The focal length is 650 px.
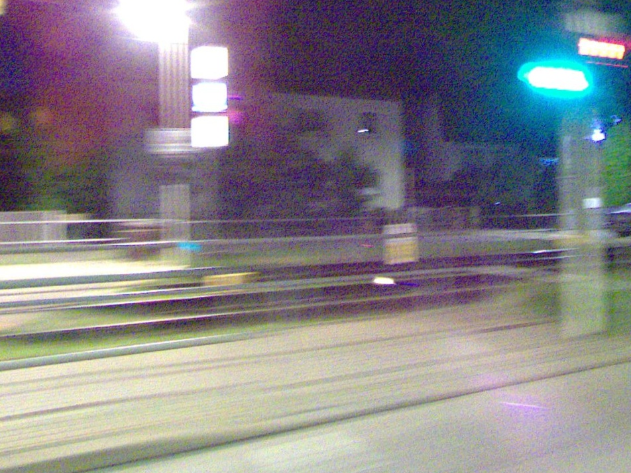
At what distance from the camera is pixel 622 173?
33.0 m

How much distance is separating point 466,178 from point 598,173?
7.86 meters

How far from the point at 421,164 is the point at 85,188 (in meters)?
26.5

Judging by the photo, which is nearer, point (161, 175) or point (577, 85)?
point (577, 85)

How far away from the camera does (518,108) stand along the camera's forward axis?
21597 millimetres

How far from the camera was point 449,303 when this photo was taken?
783 cm

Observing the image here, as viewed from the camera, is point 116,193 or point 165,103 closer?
point 116,193

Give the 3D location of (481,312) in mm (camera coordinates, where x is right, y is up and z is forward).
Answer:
(1873, -813, 7439)

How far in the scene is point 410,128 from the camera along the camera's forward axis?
4406 cm

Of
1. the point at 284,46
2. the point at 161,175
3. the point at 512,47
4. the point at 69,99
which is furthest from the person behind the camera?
the point at 284,46

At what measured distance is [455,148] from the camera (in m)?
42.1

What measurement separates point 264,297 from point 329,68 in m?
26.4

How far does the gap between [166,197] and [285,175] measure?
7694mm

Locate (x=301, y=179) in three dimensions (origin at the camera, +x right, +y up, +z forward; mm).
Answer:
(-524, 2105, 24558)

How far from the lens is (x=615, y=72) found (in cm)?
647

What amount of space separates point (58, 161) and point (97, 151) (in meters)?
1.23

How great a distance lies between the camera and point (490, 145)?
43555 millimetres

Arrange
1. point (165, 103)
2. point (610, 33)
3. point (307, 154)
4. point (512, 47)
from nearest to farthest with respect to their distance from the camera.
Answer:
point (610, 33) < point (512, 47) < point (307, 154) < point (165, 103)

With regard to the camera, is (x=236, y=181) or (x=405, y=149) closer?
(x=236, y=181)

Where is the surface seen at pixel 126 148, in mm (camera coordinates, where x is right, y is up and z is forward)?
(-8072, 3660, 27809)

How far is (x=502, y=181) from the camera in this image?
40.2 metres

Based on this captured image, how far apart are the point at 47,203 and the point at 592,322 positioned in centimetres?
1739

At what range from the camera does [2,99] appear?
6445 cm
